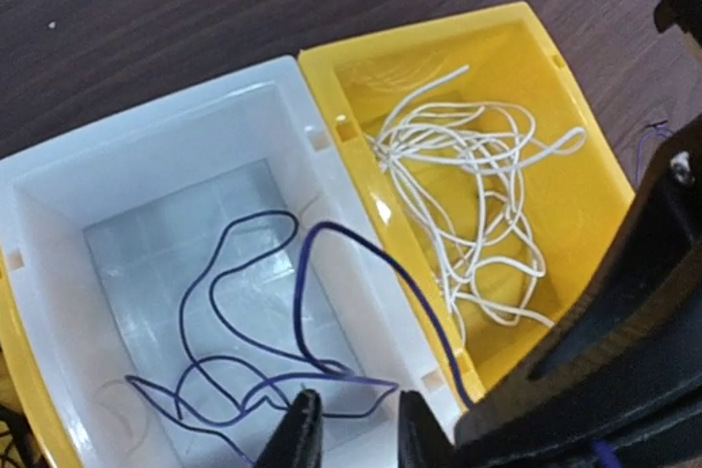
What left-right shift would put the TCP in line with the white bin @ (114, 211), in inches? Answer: Left by 4.6 in
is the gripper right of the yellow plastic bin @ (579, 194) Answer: No
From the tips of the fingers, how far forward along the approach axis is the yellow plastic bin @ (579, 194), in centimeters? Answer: 11.8 cm
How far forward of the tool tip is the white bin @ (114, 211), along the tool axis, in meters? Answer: 0.106 m
